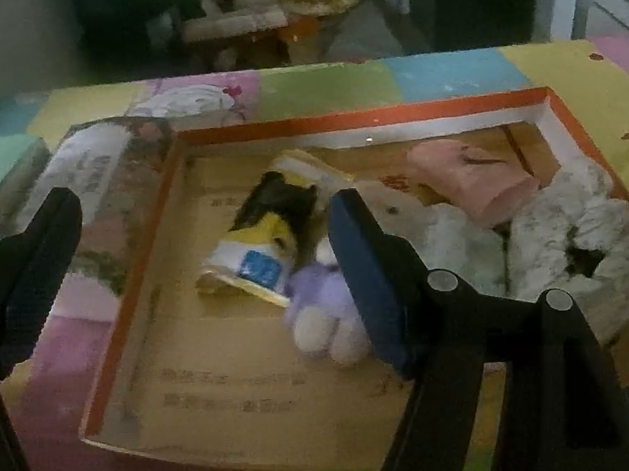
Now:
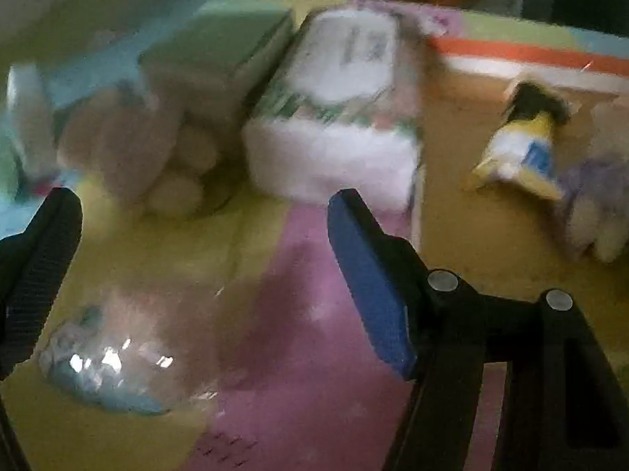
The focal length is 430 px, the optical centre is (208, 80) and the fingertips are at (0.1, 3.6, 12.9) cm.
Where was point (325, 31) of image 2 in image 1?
[60, 163]
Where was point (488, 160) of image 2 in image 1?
[206, 273]
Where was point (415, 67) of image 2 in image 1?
[136, 187]
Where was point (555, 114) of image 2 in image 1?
[289, 211]
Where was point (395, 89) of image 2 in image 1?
[94, 226]
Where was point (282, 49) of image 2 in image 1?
[28, 183]
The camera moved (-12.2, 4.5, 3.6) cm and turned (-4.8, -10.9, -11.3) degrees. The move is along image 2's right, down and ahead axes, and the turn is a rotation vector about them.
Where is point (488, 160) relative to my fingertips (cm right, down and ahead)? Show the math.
Match in image 1: (206, 273)
Lens distortion: too large to triangulate
Estimated depth ≈ 18.3 cm
Right of the camera ≈ 14.3 cm
Down from the camera ≈ 4.1 cm
Offset = (right, down, depth) - fingertips = (14.3, 4.1, 18.3) - (0.1, 3.6, 12.9) = (14.2, 0.5, 5.4) cm
Between the fingers? no
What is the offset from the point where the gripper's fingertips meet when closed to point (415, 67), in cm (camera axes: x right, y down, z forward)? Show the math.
Match in image 1: (136, 187)
Lens distortion: too large to triangulate
Estimated depth ≈ 21.9 cm
Right of the camera ≈ 11.5 cm
Down from the camera ≈ -0.8 cm
Offset = (right, down, depth) - fingertips = (11.5, -0.8, 21.9) - (0.1, 3.6, 12.9) = (11.4, -4.4, 9.0) cm
Between the fingers? no
